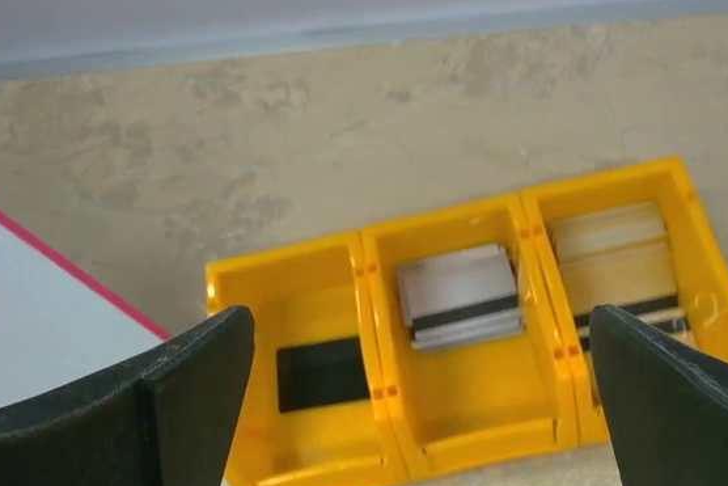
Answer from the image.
Q1. In which lateral direction, left or right, does the orange tray at (x=320, y=465) sit relative to the gripper?
A1. Pretty sure it's left.

Q2. how far ahead along the gripper direction is the orange tray at (x=320, y=465)
A2. About 5.4 cm, forward only.

